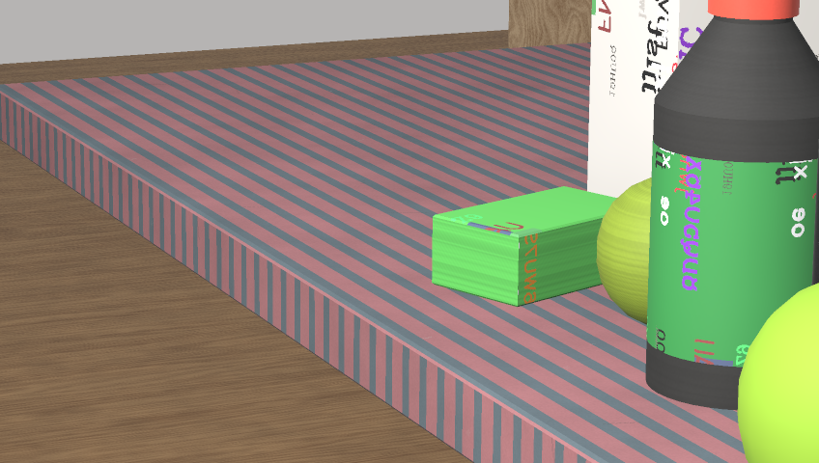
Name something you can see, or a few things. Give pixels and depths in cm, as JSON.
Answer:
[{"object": "box", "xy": [521, 246], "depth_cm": 96.0}]

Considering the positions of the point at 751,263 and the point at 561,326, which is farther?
the point at 561,326

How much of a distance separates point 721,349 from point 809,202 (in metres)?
0.056

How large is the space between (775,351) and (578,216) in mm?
287

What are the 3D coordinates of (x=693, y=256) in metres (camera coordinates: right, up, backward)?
(0.093, -0.008, -0.838)

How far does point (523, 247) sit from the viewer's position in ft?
3.153

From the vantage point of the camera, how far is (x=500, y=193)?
1152mm

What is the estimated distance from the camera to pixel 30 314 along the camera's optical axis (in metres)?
3.451

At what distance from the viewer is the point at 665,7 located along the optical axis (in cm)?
100.9

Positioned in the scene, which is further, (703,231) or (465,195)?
(465,195)

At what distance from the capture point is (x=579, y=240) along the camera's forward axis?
0.983 metres

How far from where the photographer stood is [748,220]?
0.828 metres

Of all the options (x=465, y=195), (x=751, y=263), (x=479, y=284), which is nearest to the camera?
(x=751, y=263)

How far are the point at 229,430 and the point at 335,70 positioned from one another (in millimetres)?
1569

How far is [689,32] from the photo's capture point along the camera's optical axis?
3.294 feet

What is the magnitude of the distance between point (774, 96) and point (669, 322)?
84mm

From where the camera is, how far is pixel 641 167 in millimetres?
1038

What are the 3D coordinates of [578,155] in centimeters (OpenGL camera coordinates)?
(8.2, 3.7, -123.2)
